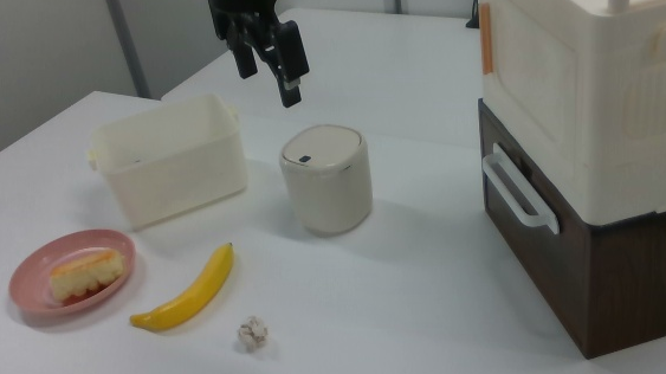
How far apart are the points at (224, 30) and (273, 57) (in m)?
0.10
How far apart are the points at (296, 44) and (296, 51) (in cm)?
0.7
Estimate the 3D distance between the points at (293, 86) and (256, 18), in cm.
8.4
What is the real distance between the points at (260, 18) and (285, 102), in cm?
9.9
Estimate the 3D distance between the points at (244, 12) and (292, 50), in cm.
6.1
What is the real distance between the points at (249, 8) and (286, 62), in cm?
6.5
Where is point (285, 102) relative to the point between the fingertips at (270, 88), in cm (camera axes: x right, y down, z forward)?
2.3, 2.0, -4.0
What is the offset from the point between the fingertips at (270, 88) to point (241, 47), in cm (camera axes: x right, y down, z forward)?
-3.4, -4.7, 0.4
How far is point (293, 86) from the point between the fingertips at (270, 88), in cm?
6.1
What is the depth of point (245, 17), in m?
0.76
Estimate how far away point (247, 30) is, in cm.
75.5
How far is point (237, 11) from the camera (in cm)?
72.8
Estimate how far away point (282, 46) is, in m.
0.73
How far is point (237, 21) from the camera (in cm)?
77.3
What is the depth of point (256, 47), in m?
0.76
